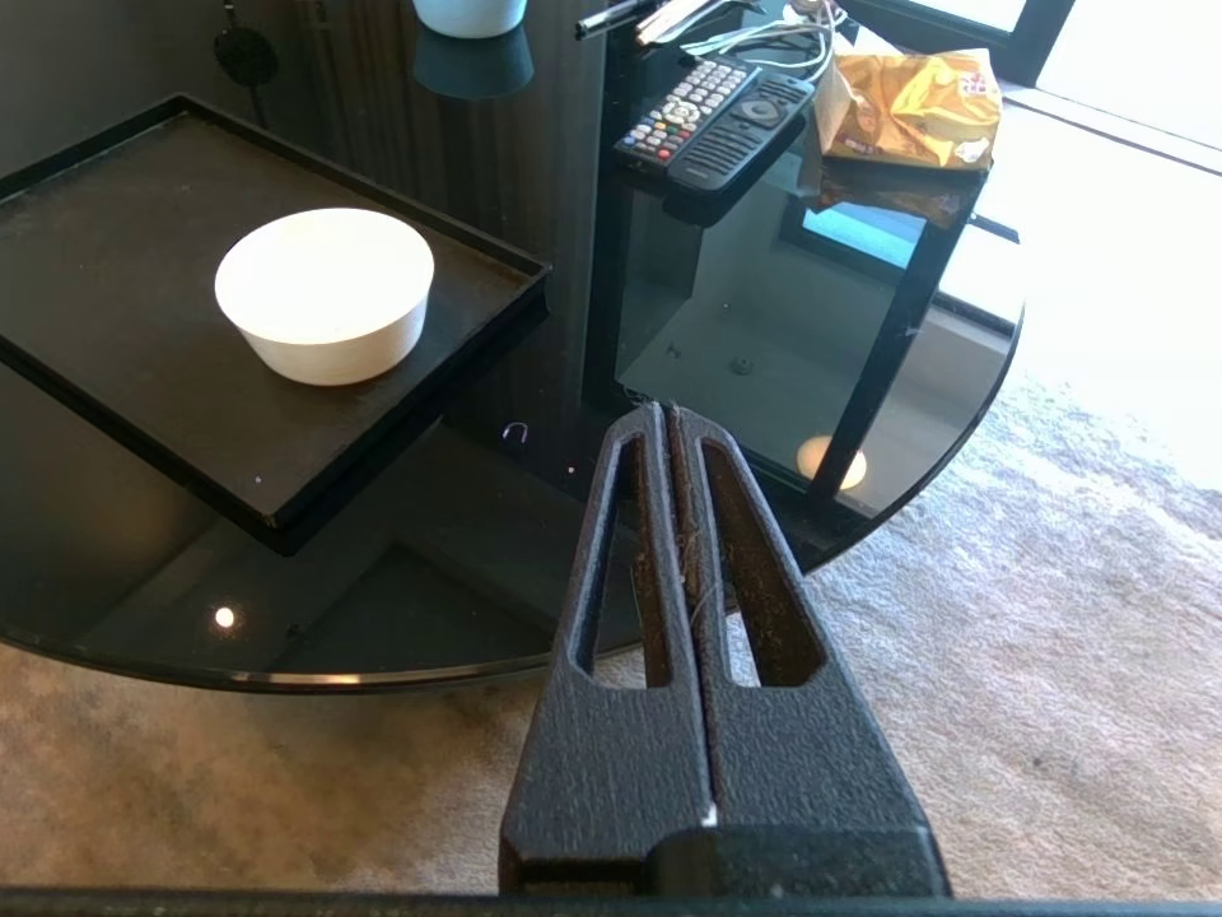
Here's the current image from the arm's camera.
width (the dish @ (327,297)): 11.4 cm.
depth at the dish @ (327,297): 47.1 cm.
